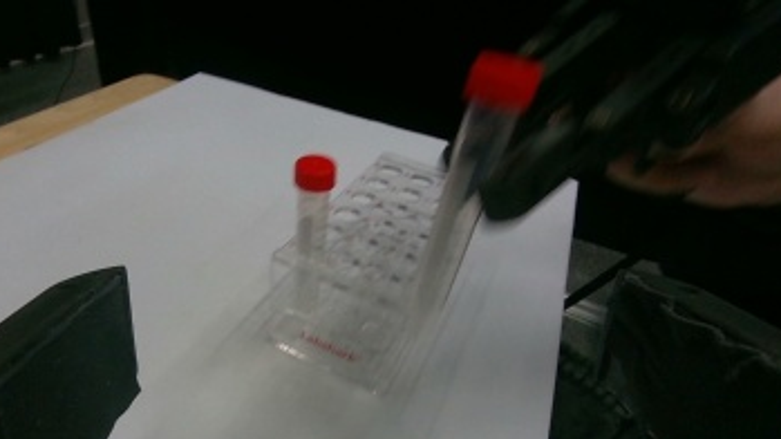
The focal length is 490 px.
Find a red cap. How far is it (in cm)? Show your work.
Position in the image: (506, 75)
Edge pixels: (470, 70), (534, 89)
Apparent span = √((534 − 470)² + (89 − 70)²) = 67 px
True span ≈ 2.1 cm
Depth = focal length × true span / apparent span = 490 × 2.1 / 67 = 15.4 cm
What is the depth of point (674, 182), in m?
0.217
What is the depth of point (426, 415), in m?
0.283
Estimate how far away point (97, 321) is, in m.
0.076
